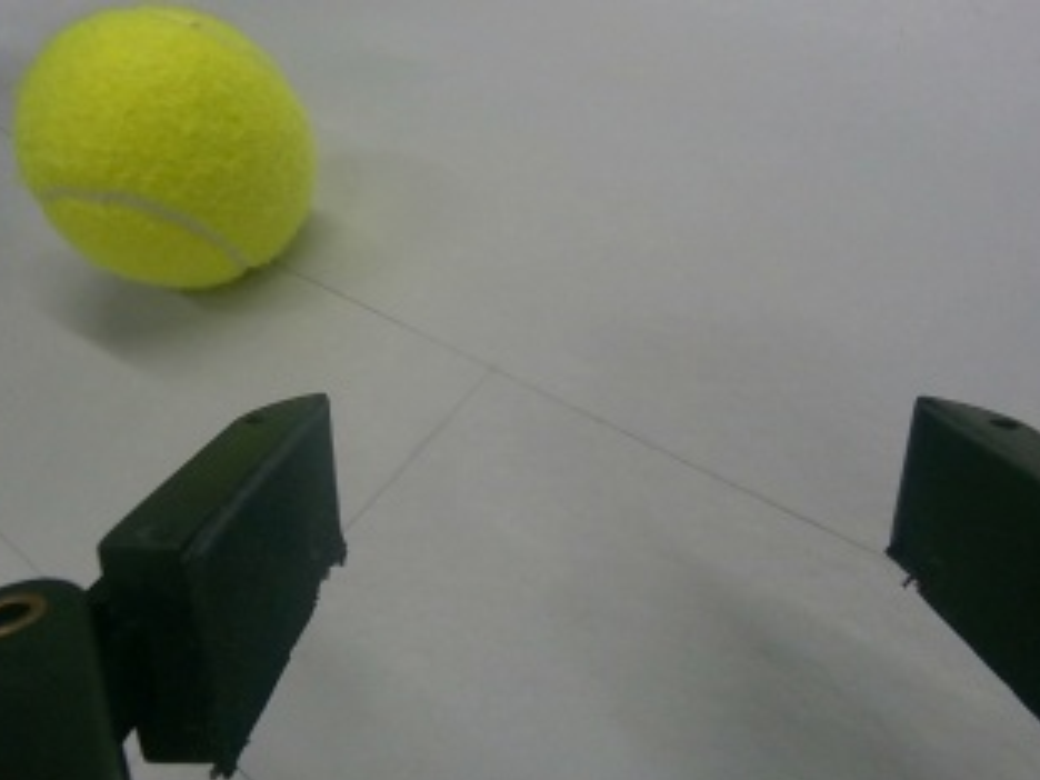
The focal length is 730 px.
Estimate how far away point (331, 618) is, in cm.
13.7
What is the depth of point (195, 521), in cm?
6.8
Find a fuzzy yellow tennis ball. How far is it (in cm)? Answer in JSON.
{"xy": [165, 141], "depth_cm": 15.4}
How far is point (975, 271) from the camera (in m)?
0.175
